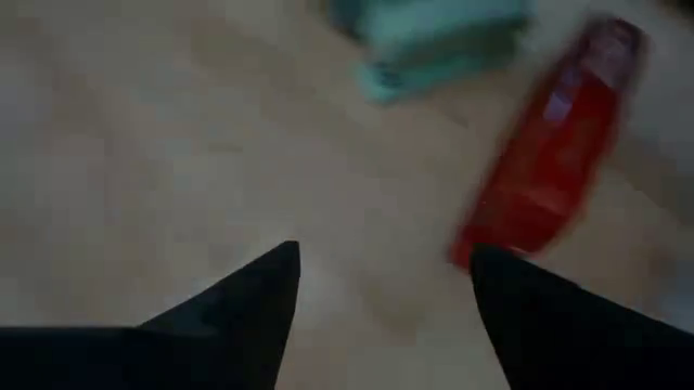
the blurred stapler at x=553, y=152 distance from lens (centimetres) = 15.4
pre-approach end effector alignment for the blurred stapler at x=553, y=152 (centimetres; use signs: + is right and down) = 7.9, -1.9
